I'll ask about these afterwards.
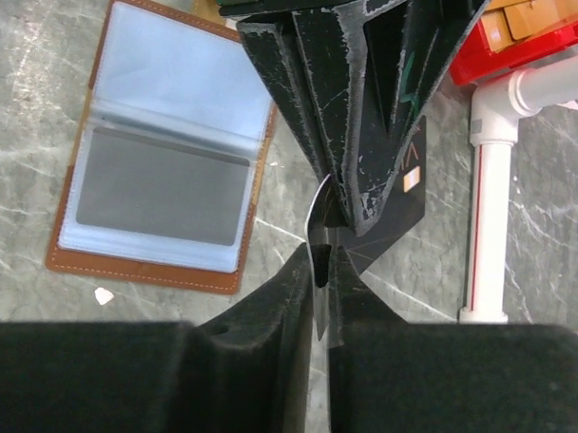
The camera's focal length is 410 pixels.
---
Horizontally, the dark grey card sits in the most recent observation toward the left.
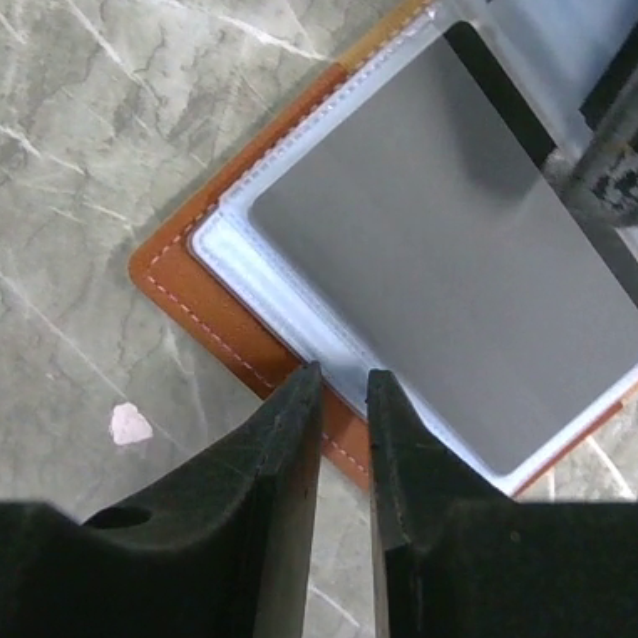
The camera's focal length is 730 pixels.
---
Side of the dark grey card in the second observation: right.
